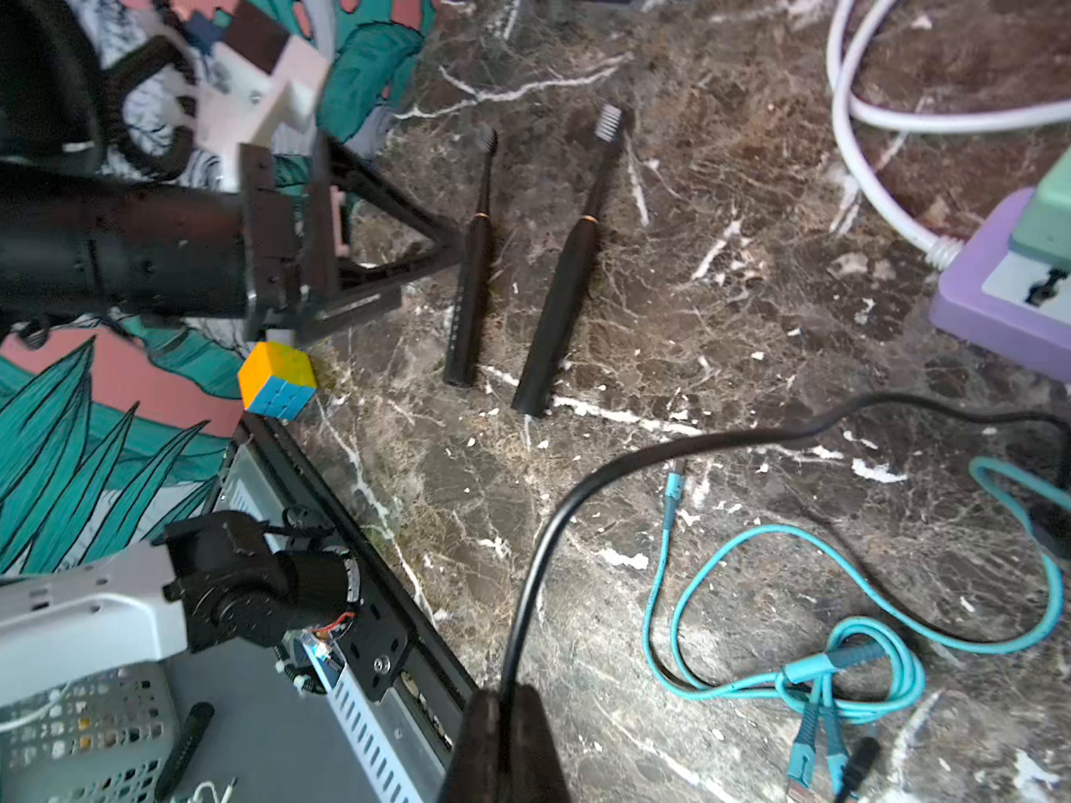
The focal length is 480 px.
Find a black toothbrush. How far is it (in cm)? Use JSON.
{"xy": [582, 246], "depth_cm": 33.0}
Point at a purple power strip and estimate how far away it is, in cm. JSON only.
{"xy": [1007, 323], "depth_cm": 18.9}
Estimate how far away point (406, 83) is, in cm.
53.0
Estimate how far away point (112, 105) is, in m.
0.193
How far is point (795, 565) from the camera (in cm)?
24.3
